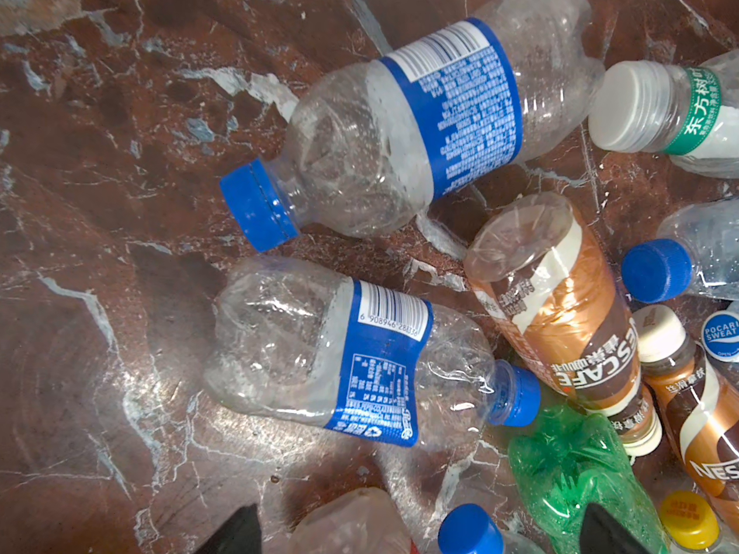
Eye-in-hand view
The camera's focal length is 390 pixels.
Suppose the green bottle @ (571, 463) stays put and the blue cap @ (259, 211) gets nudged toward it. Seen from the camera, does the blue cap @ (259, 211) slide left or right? right
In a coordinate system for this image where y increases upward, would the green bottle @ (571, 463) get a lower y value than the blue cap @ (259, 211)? yes
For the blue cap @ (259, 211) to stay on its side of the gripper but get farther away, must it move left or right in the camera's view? left
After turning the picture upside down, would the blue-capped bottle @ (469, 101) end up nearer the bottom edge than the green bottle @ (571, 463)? yes
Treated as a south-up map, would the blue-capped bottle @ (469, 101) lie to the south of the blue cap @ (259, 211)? yes
